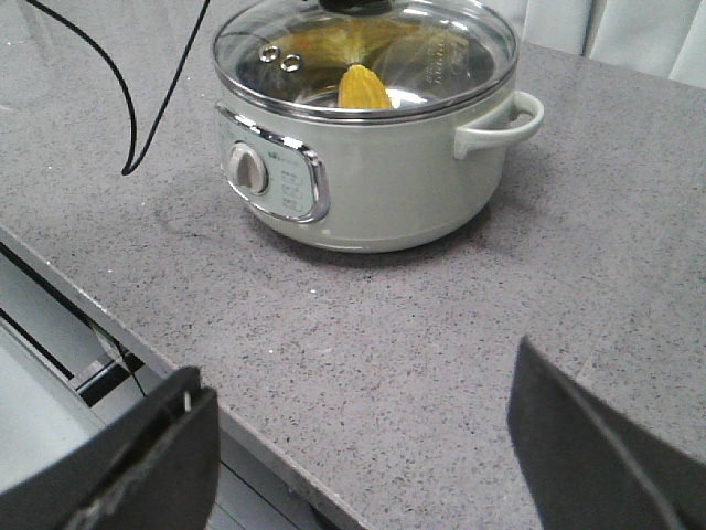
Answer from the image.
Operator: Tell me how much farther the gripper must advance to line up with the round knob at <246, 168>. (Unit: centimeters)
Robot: 29
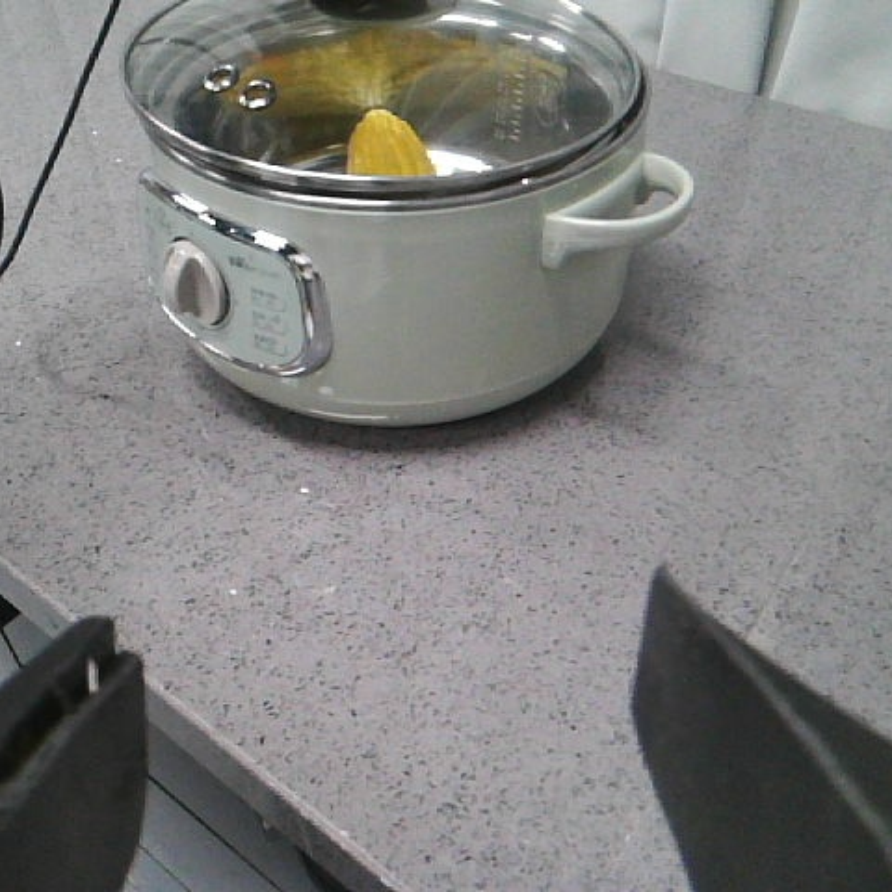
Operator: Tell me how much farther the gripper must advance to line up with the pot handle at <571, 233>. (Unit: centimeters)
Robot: 27
